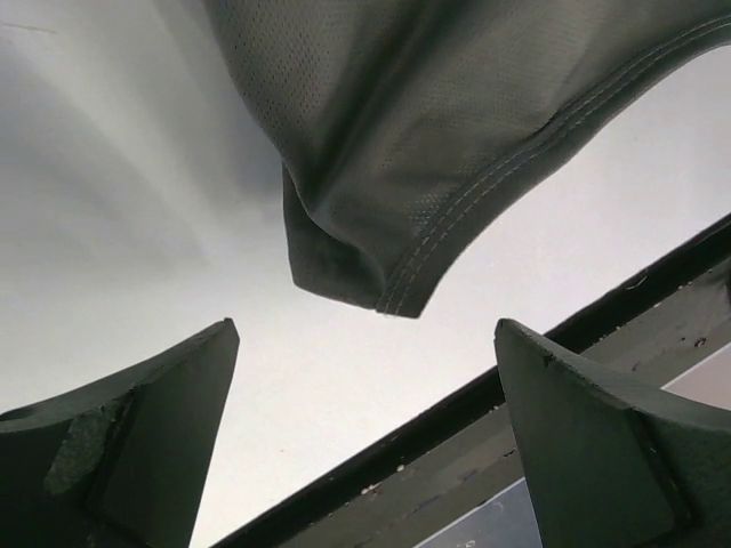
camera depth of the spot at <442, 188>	4.9 inches.
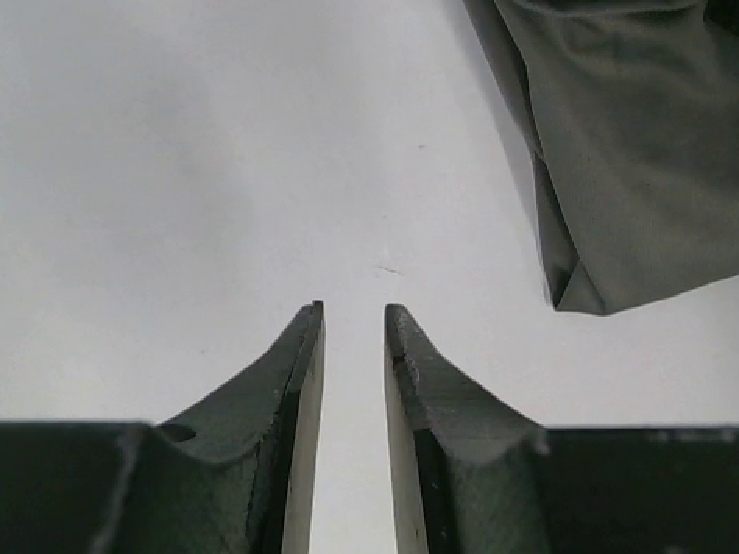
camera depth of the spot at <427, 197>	10.1 inches.
